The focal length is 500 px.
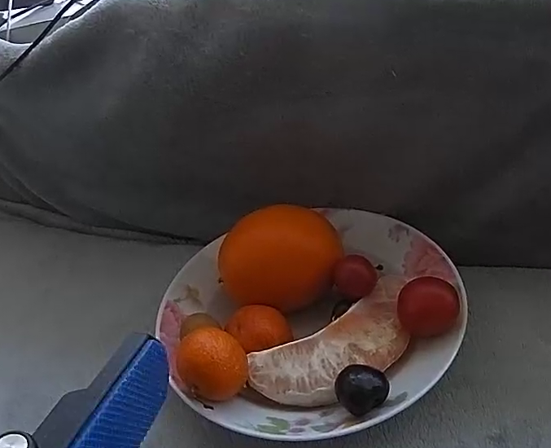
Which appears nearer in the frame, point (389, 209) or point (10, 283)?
point (389, 209)

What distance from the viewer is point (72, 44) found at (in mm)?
308

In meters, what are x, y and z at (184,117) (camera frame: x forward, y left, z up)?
(0.315, 0.060, 0.067)

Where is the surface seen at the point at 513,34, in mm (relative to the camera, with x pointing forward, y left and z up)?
(225, -120, 99)

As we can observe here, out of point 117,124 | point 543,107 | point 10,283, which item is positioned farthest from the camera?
point 10,283

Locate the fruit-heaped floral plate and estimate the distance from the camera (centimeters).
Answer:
[434, 256], 29.7 centimeters

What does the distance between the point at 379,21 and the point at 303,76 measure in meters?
0.056

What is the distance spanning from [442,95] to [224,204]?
0.175 metres

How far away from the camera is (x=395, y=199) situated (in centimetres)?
32.0

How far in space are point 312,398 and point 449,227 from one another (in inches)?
5.90

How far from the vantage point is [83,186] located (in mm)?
407

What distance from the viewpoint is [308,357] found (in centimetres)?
25.0

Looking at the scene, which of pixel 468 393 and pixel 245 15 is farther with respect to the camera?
pixel 245 15

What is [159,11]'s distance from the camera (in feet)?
0.946

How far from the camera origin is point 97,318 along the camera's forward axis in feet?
1.136

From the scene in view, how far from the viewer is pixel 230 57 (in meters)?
0.284

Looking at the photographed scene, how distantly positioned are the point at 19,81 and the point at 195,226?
178 mm

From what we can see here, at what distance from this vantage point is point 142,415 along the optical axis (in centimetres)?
10.2
